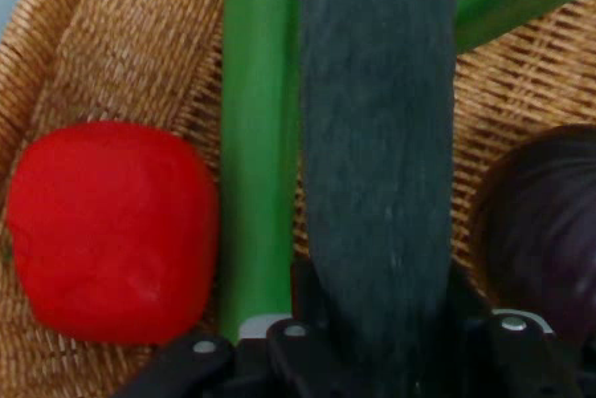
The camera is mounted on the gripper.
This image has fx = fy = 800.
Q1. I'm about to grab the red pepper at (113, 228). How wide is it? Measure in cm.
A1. 7.0cm, roughly.

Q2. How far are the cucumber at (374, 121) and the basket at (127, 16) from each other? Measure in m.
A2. Around 0.180m, point to point.

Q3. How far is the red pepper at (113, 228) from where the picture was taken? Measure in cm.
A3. It's roughly 26.2cm from the lens.

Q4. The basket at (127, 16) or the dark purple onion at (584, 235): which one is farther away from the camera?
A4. Farther: the basket

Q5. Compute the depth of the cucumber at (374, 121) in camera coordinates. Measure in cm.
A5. I'd say 15.7cm.

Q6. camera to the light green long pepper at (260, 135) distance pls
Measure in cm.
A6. That's 29.1cm.

